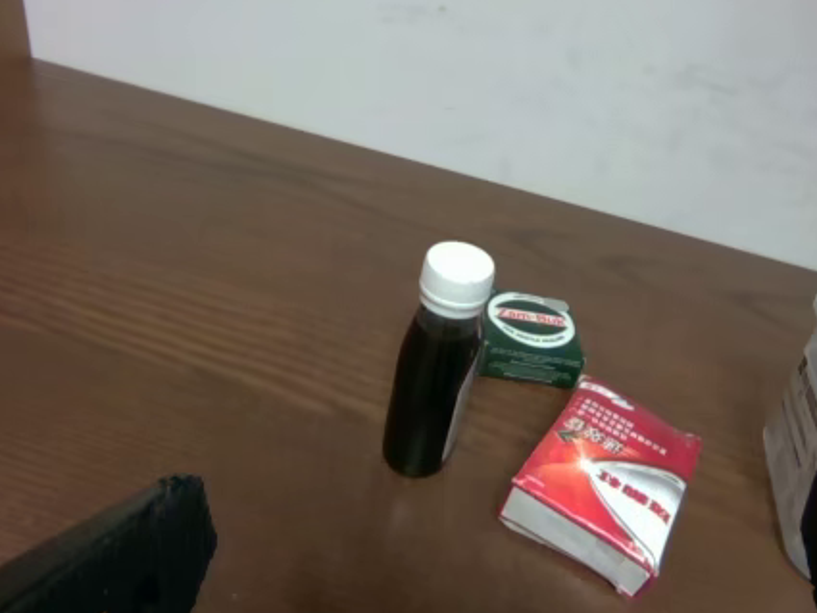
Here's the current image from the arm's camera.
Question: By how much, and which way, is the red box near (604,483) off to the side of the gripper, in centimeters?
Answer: 5 centimeters to the right

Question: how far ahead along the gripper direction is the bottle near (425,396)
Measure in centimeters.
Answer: approx. 15 centimeters

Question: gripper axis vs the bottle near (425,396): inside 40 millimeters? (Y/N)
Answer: N

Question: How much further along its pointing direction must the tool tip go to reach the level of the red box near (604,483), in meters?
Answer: approx. 0.14 meters

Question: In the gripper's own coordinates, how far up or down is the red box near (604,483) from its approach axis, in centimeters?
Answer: 13 centimeters down

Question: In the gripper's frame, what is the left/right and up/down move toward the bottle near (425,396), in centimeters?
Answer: 3 centimeters to the left / 9 centimeters down

